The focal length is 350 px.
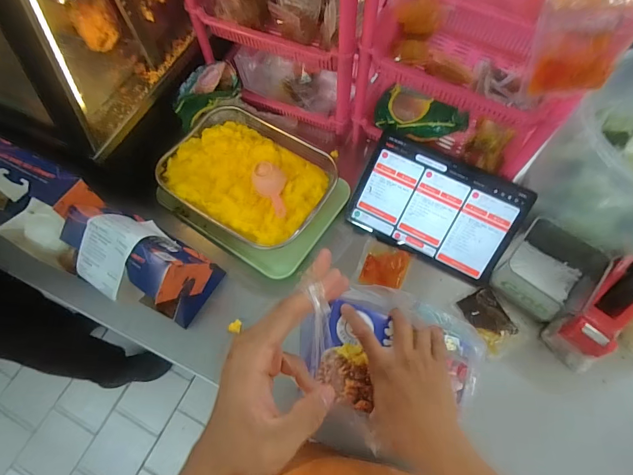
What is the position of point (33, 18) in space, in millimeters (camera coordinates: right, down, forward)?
(-318, -246, 397)

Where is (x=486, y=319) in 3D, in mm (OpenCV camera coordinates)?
(264, 128, 549)

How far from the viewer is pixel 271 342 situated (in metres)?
0.24

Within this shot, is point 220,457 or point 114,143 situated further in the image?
point 114,143

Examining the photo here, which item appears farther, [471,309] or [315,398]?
[471,309]

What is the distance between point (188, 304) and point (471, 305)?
446mm

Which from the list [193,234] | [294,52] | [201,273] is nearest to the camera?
[201,273]

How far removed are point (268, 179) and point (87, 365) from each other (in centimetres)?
114.2

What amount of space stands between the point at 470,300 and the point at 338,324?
26.7 cm

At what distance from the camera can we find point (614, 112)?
1.834 feet

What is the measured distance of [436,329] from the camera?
15.79 inches

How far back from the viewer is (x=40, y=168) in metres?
0.48

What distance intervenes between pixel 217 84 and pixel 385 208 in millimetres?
377

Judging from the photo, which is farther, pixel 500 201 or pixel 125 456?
pixel 125 456

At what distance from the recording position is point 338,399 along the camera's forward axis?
37.6cm

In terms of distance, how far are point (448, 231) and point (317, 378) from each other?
1.070 feet

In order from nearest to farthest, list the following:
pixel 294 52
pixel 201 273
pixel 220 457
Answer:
pixel 220 457 < pixel 201 273 < pixel 294 52

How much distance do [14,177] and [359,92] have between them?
0.52 m

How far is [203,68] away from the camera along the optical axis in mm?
620

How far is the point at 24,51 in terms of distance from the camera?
418 millimetres

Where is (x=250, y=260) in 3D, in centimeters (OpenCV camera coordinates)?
(-10.4, 3.7, 55.8)

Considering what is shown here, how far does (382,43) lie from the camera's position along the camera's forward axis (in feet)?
1.96

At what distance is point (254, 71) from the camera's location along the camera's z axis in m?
0.70
